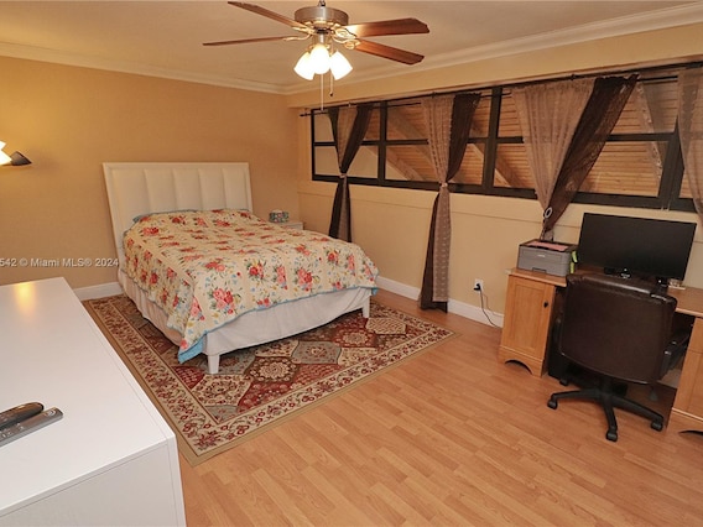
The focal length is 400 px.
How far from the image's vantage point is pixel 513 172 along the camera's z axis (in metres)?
3.52

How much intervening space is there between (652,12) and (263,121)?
13.2ft

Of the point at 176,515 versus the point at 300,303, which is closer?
the point at 176,515

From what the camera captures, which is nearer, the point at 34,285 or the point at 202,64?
the point at 34,285

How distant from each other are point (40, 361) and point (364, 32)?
183cm

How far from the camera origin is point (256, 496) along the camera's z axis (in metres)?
1.81

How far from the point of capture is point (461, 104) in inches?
140

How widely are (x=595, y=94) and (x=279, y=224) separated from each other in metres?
3.35

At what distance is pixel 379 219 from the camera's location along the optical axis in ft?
15.1

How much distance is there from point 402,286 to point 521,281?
1.74 m

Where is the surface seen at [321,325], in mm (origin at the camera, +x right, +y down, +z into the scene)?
(-268, 555, 3525)

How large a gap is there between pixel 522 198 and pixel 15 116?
448cm

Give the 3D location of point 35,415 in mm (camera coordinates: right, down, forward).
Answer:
(-821, 394, 1041)

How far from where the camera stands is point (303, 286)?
3208mm

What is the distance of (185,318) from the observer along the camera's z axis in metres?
2.70

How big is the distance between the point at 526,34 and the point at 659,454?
2.77m

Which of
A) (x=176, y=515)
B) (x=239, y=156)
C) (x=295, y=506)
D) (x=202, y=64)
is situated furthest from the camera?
(x=239, y=156)

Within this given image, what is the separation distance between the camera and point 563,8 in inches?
90.8

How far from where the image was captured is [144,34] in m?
2.99

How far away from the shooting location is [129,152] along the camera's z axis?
4151mm

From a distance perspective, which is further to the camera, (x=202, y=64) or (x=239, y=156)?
(x=239, y=156)

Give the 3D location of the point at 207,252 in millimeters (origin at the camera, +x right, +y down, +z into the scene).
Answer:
(-1125, -82, 3110)

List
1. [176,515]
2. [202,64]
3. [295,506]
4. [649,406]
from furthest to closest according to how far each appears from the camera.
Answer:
[202,64] > [649,406] > [295,506] > [176,515]
